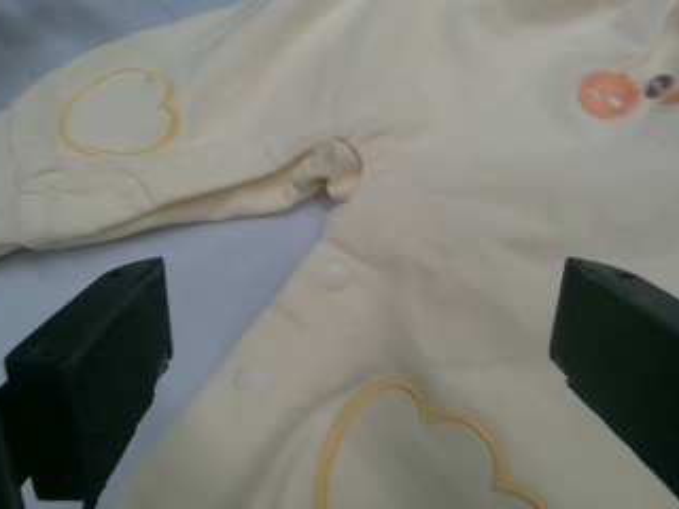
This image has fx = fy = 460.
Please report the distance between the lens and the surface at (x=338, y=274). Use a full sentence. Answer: Looking through the camera, the surface at (x=338, y=274) is about 15.6 cm away.
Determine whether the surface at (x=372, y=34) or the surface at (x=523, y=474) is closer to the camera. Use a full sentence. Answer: In the comparison between the surface at (x=372, y=34) and the surface at (x=523, y=474), the closer to the camera is the surface at (x=523, y=474).
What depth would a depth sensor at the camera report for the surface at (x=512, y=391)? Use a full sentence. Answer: The surface at (x=512, y=391) is at a depth of 14.4 cm.
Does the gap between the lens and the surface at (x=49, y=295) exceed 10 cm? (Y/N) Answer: Y
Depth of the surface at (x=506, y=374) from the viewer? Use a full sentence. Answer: The distance from the camera to the surface at (x=506, y=374) is 14.6 cm.
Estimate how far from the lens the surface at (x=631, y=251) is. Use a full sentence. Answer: Along the camera's viewing axis, the surface at (x=631, y=251) is 16.2 cm out.
